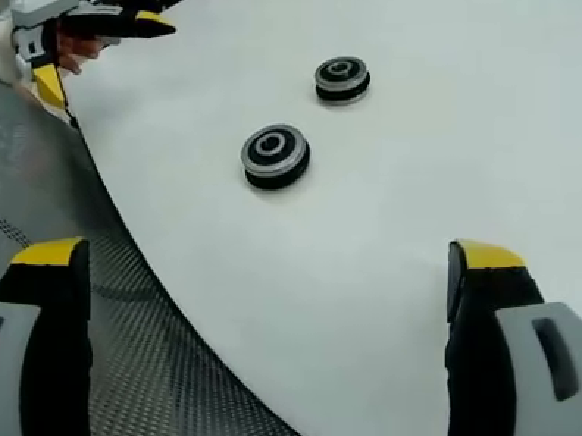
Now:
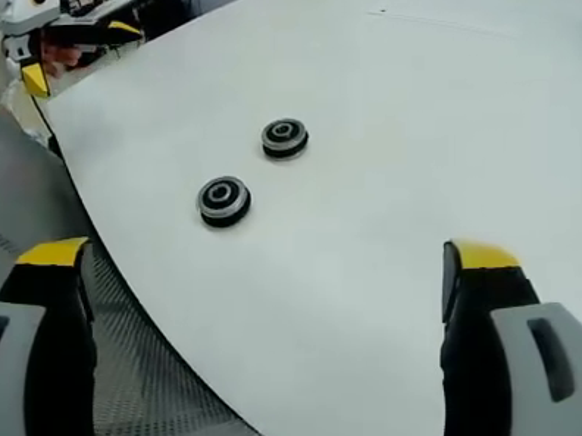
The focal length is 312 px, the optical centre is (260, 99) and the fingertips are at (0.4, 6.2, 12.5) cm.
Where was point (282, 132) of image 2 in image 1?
[340, 71]
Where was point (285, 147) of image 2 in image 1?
[344, 88]
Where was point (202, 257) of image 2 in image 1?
[245, 233]
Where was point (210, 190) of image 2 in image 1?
[258, 141]
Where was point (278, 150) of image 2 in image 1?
[335, 91]
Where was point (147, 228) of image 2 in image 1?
[178, 197]
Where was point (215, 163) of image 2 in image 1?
[259, 119]
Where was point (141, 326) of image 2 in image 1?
[168, 317]
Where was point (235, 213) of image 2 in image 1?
[290, 170]
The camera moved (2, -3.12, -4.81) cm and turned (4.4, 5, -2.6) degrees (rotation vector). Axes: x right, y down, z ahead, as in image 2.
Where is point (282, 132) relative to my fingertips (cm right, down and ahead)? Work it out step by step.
In image 1: (340, 71)
Lens distortion: small
With the camera's turn undone = (340, 71) rotated by (-4.4, -5, 2.6) degrees = (312, 98)
Parallax in y = 98 - 132 = -34 px
Pixels from centre = 98 - 99 = -1 px
Depth = (focal length * move down - pixels from centre * move ahead) / parallax = (312 * (-3.12) - (-1) * (-4.81)) / (-34) = (-973.44 - 4.81) / (-34) = -978.25 / (-34) = 28.8 cm
Right of the camera = (x - centre x) * depth / focal length = (282 - 260) * 28.8 / 312 = 2.0 cm
Down from the camera = (y - centre y) * depth / focal length = (132 - 99) * 28.8 / 312 = 3.0 cm
Offset = (right, down, depth) - fingertips = (2.0, 3.0, 28.8) - (0.4, 6.2, 12.5) = (1.6, -3.2, 16.3) cm
Between the fingers? no
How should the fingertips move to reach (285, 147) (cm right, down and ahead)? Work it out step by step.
In image 1: (344, 88)
Lens distortion: small
With the camera's turn undone = (344, 88) rotated by (-4.4, -5, 2.6) degrees = (315, 115)
Parallax in y = 115 - 147 = -32 px
Pixels from centre = 115 - 99 = 16 px
Depth = (focal length * move down - pixels from centre * move ahead) / parallax = (312 * (-3.12) - 16 * (-4.81)) / (-32) = (-973.44 - (-76.96)) / (-32) = -896.48 / (-32) = 28.0 cm
Right of the camera = (x - centre x) * depth / focal length = (285 - 260) * 28.0 / 312 = 2.2 cm
Down from the camera = (y - centre y) * depth / focal length = (147 - 99) * 28.0 / 312 = 4.3 cm
Offset = (right, down, depth) - fingertips = (2.2, 4.3, 28.0) - (0.4, 6.2, 12.5) = (1.8, -1.9, 15.5) cm
Between the fingers? no
